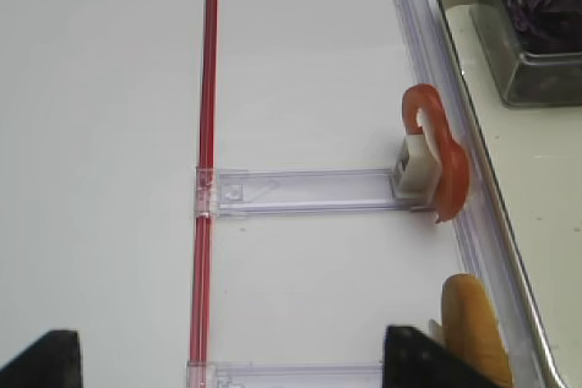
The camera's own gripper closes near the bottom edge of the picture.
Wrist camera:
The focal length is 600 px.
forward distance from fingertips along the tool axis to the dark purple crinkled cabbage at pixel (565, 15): 36 centimeters.
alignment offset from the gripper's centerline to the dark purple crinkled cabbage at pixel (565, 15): Right: 25 centimeters, up: 6 centimeters.
